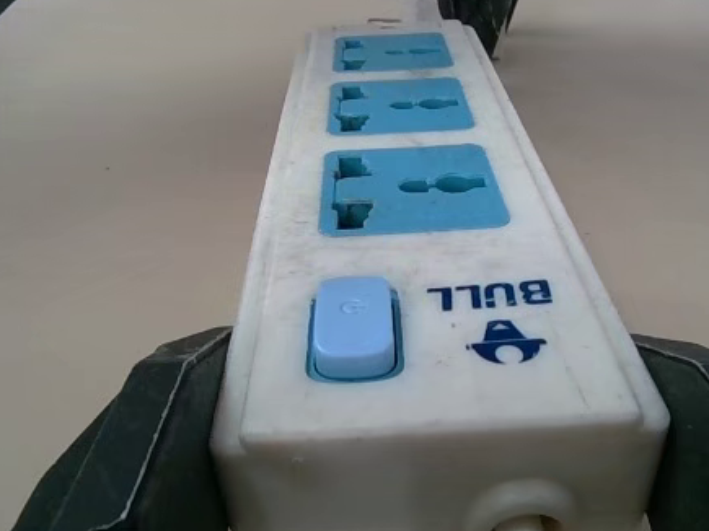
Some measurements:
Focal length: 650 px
What's the z-distance of the surface at column 465, row 220 from the camera?
=> 11.0cm
If you measured from the camera, would the surface at column 465, row 215 or the switch @ column 354, row 331 be closer?
=> the switch @ column 354, row 331
What is the Euclidean distance between the surface at column 134, row 445 and the switch @ column 354, row 331?
=> 3.0cm
